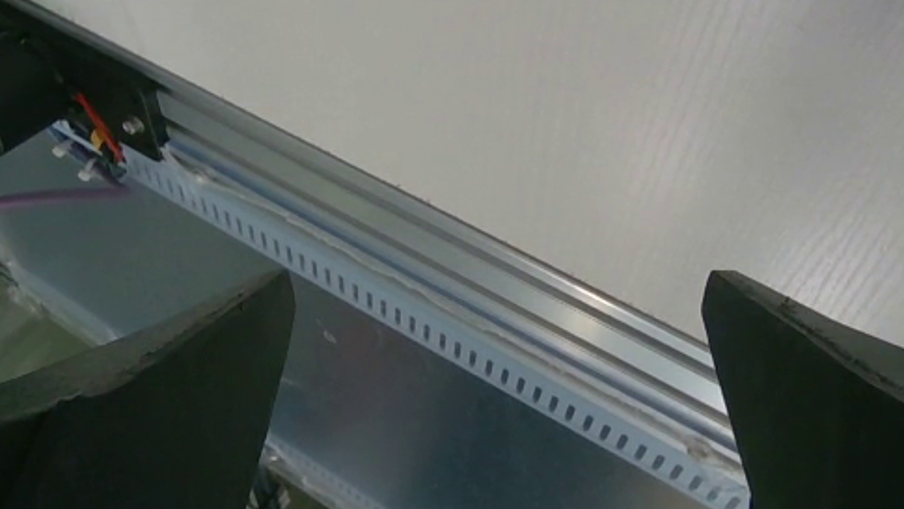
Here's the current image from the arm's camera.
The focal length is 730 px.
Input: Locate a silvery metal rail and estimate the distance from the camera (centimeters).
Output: [455, 263], 39.4 cm
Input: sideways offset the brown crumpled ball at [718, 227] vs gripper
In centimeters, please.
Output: I can't spot any brown crumpled ball.
